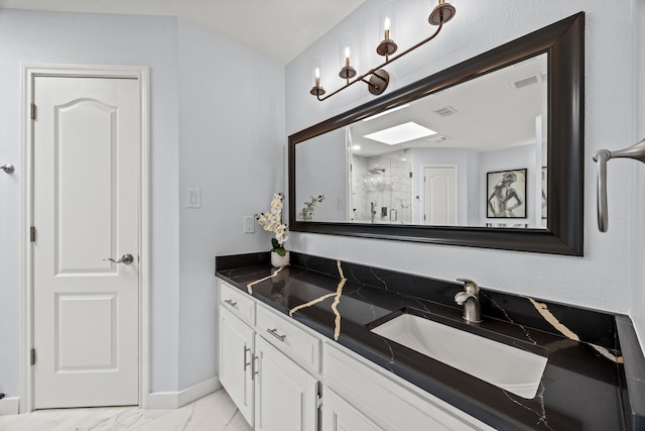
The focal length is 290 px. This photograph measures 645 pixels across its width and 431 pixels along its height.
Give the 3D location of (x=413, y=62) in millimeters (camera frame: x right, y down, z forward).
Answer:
(437, -734, 1369)

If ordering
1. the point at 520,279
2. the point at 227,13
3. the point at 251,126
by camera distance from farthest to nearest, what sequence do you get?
the point at 251,126 > the point at 227,13 > the point at 520,279

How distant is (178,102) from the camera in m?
1.83

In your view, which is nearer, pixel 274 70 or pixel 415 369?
pixel 415 369

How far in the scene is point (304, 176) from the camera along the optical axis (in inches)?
82.1

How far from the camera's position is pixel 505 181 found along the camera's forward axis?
109 cm

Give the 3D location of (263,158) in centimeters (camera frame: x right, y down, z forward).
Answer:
(-46, -44, 221)

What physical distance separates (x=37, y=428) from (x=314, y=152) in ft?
7.64

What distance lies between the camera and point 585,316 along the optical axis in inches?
34.9

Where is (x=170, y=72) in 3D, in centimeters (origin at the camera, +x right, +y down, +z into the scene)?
(-98, -92, 184)

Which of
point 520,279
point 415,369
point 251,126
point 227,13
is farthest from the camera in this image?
point 251,126

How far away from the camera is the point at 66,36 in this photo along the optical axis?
1.76 metres

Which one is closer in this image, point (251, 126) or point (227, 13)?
point (227, 13)

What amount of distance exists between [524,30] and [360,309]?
1207mm

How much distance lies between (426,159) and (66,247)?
2.19 m

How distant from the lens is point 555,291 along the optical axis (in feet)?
3.15

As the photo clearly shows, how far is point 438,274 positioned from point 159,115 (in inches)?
74.4

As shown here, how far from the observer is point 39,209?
1.76 metres

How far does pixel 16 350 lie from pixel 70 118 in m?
1.47

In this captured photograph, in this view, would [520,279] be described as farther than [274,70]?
No

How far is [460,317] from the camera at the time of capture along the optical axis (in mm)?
1088

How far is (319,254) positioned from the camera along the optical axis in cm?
194

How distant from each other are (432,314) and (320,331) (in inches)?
17.9
